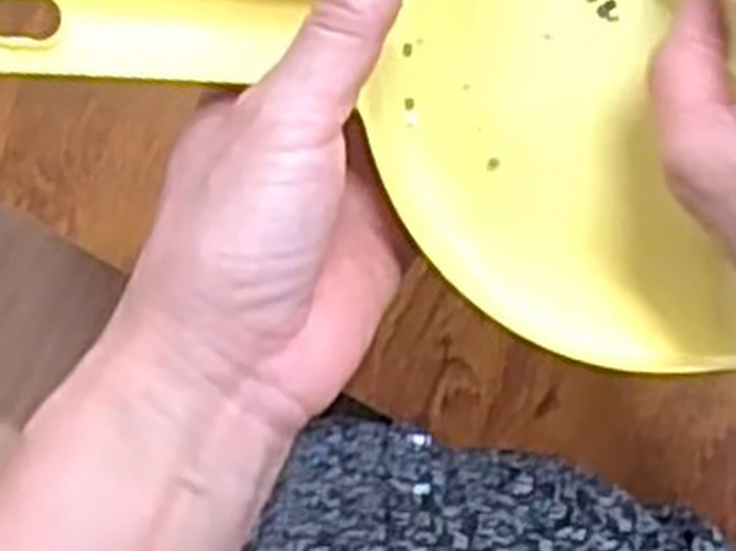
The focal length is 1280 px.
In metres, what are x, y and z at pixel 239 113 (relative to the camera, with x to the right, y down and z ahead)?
(-0.031, -0.040, 0.323)

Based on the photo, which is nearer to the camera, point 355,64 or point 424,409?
point 355,64

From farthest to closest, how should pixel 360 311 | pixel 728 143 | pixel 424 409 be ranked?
pixel 424 409 > pixel 360 311 > pixel 728 143

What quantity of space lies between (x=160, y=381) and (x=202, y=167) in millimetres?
52

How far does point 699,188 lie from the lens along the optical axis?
1.022ft

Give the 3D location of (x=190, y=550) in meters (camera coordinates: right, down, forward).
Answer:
(-0.041, 0.065, 0.323)

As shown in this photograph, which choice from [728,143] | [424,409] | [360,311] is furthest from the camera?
[424,409]

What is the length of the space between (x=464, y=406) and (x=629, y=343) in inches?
8.12

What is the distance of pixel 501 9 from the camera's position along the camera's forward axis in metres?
0.38

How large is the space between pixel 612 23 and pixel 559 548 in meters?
0.16

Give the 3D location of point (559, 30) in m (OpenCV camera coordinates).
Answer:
(0.057, -0.074, 0.379)

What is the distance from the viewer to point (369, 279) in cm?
35.8

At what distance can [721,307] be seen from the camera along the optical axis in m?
0.38

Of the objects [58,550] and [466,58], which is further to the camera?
[466,58]

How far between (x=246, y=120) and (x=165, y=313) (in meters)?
0.05

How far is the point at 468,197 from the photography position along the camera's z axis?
0.38m

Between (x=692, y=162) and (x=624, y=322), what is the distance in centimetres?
7.9

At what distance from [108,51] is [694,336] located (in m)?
0.18

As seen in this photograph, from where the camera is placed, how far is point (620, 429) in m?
0.57

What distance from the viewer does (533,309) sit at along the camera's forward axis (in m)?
0.38

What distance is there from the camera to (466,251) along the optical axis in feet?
1.25

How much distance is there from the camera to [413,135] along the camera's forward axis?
38.6 centimetres

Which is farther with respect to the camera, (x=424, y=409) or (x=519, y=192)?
(x=424, y=409)
